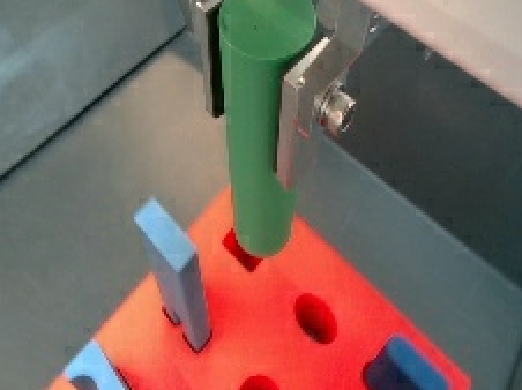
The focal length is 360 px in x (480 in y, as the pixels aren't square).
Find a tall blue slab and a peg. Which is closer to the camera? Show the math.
Tall blue slab: at (174, 271), depth ≈ 19.9 cm
Peg: at (255, 160), depth ≈ 14.8 cm
Compare the depths: 14.8 < 19.9
Closer: peg
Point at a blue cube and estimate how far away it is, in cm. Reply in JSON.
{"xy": [412, 377], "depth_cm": 21.9}
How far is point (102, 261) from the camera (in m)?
0.366
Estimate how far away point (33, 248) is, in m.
0.374
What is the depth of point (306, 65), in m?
0.112
